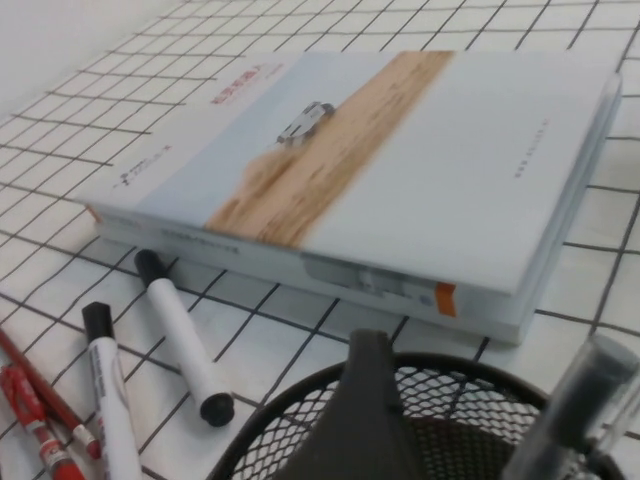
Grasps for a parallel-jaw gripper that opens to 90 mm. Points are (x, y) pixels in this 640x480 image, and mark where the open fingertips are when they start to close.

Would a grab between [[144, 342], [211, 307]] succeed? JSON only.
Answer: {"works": true}

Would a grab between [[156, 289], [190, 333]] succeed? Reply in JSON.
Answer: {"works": false, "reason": "too_narrow"}

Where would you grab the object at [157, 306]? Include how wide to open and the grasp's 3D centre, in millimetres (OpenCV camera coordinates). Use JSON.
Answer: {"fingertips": [[148, 347], [212, 312]], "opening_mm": 37, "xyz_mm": [-71, 44, 324]}

